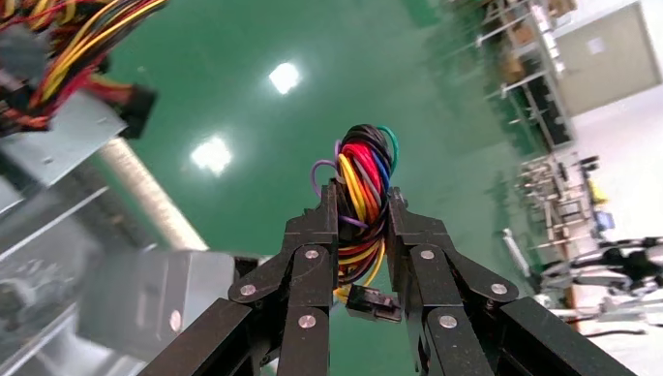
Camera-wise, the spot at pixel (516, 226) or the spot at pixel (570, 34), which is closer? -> The spot at pixel (516, 226).
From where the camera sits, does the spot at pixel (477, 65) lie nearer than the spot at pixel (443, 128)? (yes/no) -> No.
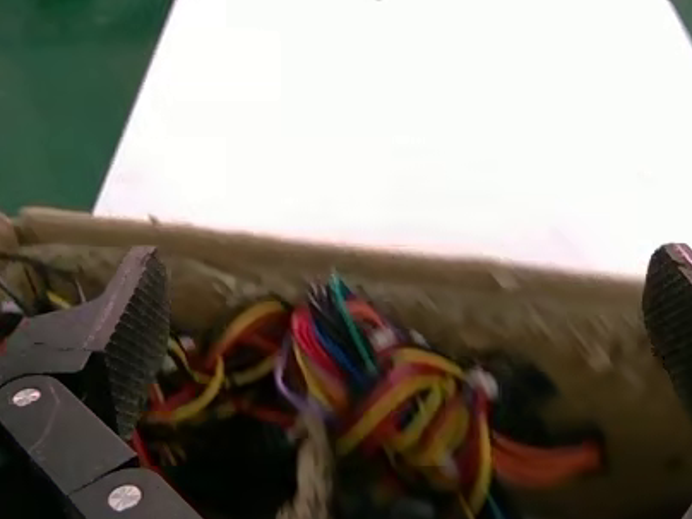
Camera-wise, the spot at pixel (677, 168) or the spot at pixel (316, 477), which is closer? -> The spot at pixel (316, 477).
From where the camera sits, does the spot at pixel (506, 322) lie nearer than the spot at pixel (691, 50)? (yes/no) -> Yes.
